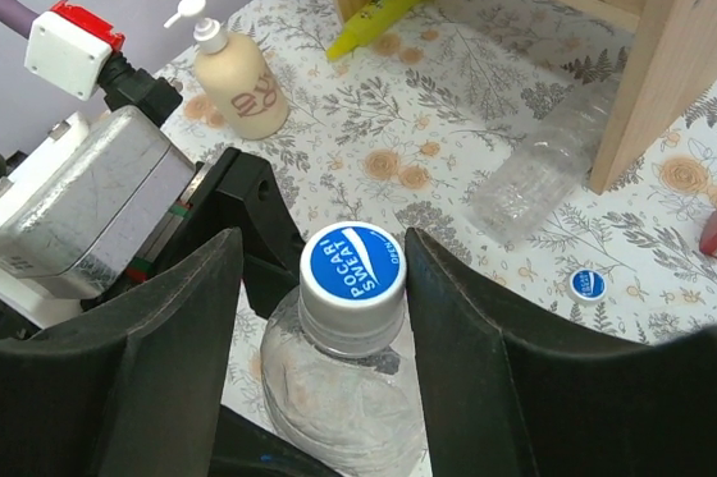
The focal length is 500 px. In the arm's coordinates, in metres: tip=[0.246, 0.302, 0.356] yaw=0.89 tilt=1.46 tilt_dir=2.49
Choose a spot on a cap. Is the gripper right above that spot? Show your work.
Cap: pixel (354, 262)
Where the gripper would land: (437, 413)
Offset right in the picture ≈ 0.011 m, ignoring height (the point only appears left of the landing spot because of the viewpoint)
Offset up in the picture ≈ -0.012 m, ignoring height (the point only appears above the landing spot because of the viewpoint)
Picture right, in the arm's axes = (cos(yaw), sin(yaw)) = (cos(0.89), sin(0.89)) = (0.629, 0.777)
Picture up, in the arm's axes = (-sin(yaw), cos(yaw)) = (-0.777, 0.629)
Move = offset right · picture right + offset up · picture up = 0.011 · (0.629, 0.777) + (-0.012) · (-0.777, 0.629) = (0.016, 0.001) m
Goal = tip + move = (0.246, 0.302) + (0.016, 0.001) = (0.262, 0.303) m
Distance to move = √(0.016² + 0.001²) = 0.016 m
Lined up (within 0.02 m)? 0.016 < 0.02, so yes
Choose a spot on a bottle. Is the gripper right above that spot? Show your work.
Bottle: pixel (233, 74)
Where the gripper would land: (437, 413)
Offset right in the picture ≈ -0.166 m
Offset up in the picture ≈ 0.320 m
Picture right, in the arm's axes = (cos(yaw), sin(yaw)) = (cos(0.89), sin(0.89)) = (0.629, 0.777)
Picture up, in the arm's axes = (-sin(yaw), cos(yaw)) = (-0.777, 0.629)
Move = offset right · picture right + offset up · picture up = -0.166 · (0.629, 0.777) + 0.320 · (-0.777, 0.629) = (-0.353, 0.072) m
Goal = tip + move = (0.246, 0.302) + (-0.353, 0.072) = (-0.107, 0.374) m
Distance to move = √((-0.353)² + 0.072²) = 0.360 m
Lined up (within 0.02 m)? 0.360 ≥ 0.02, so no
